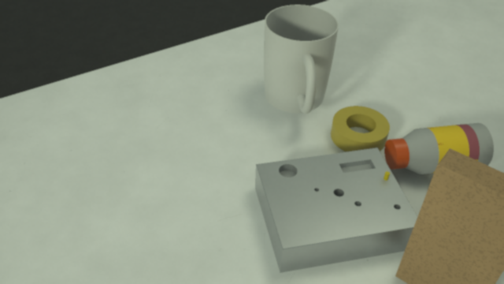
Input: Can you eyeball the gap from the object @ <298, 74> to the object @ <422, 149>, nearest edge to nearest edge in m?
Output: 0.083
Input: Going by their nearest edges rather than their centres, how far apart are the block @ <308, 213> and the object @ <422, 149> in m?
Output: 0.014
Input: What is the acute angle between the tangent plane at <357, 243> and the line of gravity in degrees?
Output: 0
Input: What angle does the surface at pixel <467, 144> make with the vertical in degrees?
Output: 50
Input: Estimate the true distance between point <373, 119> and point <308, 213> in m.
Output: 0.168
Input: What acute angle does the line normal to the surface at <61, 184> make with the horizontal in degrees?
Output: 90
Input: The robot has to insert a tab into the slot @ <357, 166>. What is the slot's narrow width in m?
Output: 0.012
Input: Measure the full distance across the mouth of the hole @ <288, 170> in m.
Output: 0.017
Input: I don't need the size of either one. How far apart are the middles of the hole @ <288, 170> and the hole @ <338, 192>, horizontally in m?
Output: 0.051
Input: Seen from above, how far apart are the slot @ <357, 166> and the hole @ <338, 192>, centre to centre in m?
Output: 0.040
